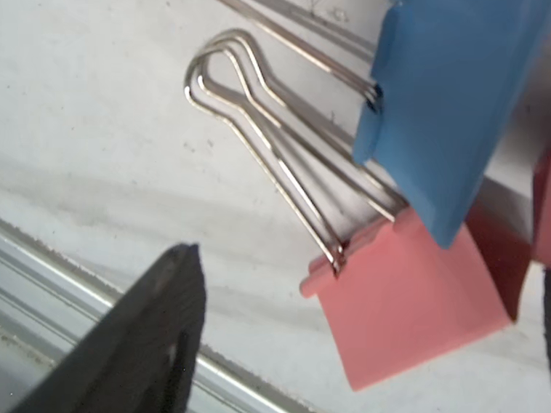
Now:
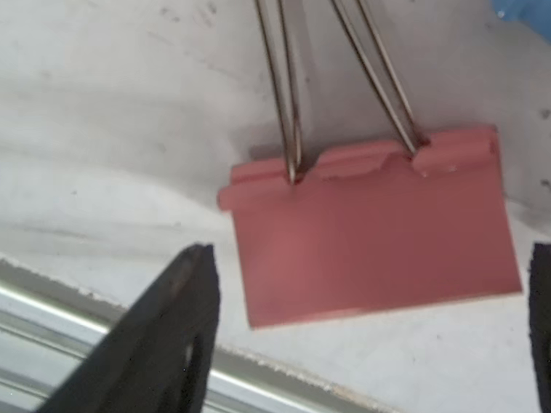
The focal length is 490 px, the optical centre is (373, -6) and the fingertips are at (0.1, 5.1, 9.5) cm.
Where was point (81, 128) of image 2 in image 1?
[159, 216]
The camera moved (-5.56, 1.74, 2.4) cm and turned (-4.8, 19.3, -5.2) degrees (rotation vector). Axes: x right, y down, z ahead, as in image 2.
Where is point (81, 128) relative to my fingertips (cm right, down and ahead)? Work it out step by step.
Same point in image 1: (159, 216)
Lens distortion: small
Corrected for the turn = (159, 216) rotated by (4.8, -19.3, 5.2) degrees = (-92, 184)
Shift in x = -92 - 81 = -173 px
Pixels from centre = -92 - 373 = -465 px
Depth = (focal length * move right - pixels from centre * move ahead) / shift = (490 * (-5.56) - (-465) * 2.4) / (-173) = (-2724.4 - (-1116)) / (-173) = -1608.4 / (-173) = 9.3 cm
Right of the camera = (x - centre x) * depth / focal length = (81 - 373) * 9.3 / 490 = -5.5 cm
Down from the camera = (y - centre y) * depth / focal length = (128 - (-6)) * 9.3 / 490 = 2.5 cm
Offset = (right, down, depth) - fingertips = (-5.5, 2.5, 9.3) - (0.1, 5.1, 9.5) = (-5.6, -2.6, -0.2) cm
If I closed now, would that point be between the fingertips? no
